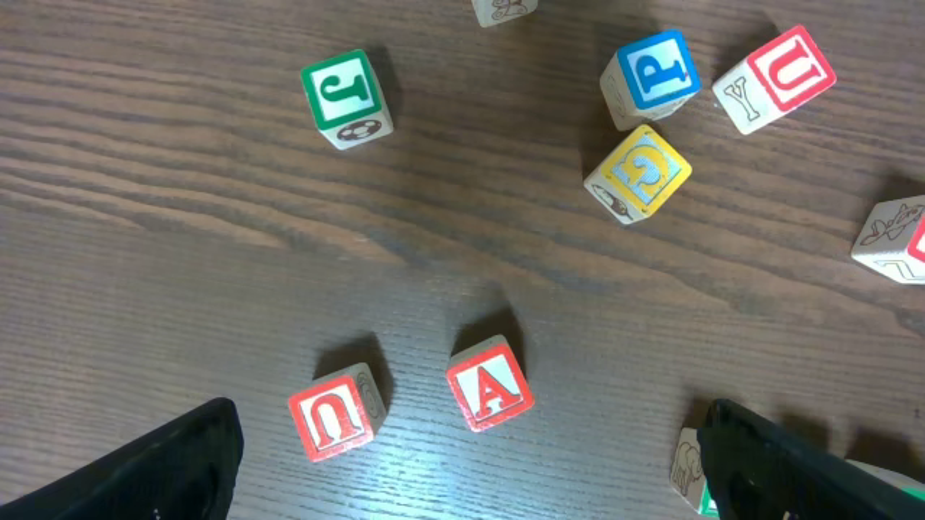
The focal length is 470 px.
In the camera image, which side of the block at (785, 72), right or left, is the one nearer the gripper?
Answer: left
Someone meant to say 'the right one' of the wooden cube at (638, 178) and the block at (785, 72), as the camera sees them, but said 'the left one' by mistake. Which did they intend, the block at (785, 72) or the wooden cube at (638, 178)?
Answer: the block
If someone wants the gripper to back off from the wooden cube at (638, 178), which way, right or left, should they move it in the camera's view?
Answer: left
